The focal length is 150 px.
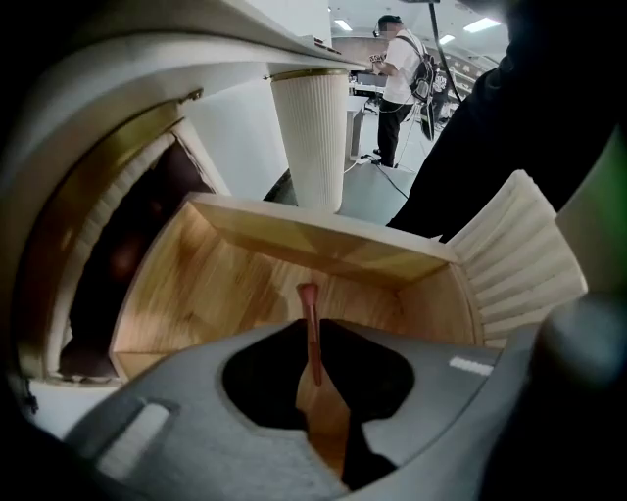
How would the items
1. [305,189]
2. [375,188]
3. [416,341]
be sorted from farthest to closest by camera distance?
[375,188], [305,189], [416,341]

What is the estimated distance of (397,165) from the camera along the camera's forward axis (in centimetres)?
135.6

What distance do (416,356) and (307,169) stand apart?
672 mm

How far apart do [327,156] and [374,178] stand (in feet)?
1.988

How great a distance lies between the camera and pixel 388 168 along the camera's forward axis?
1034mm

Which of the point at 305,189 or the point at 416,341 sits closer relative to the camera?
the point at 416,341

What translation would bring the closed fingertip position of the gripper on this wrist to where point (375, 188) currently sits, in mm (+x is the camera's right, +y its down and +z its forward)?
(422, -469, 826)

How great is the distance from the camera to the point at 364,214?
2.768 ft

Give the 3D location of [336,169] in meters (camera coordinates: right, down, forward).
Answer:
(0.105, -0.358, 0.619)

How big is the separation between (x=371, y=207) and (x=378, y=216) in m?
0.076

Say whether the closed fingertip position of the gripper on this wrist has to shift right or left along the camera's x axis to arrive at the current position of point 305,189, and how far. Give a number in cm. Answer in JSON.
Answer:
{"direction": "left", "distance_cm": 4.8}

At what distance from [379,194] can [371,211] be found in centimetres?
17.9

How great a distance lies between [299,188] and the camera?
0.702 m

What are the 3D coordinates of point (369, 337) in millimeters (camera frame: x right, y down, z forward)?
(29, 46, 66)

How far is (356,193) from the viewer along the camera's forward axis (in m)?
0.924

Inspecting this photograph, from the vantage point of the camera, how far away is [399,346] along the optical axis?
0.054 m

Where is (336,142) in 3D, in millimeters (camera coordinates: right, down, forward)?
(93, -427, 515)

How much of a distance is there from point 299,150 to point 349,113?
0.758m

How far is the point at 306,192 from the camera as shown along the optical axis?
70.0 cm

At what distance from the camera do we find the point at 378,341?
61mm

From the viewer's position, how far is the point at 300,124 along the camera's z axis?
0.434 meters

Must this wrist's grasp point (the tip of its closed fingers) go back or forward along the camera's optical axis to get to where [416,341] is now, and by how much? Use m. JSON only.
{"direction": "back", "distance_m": 0.053}

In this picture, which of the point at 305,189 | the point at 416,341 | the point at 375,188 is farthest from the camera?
the point at 375,188
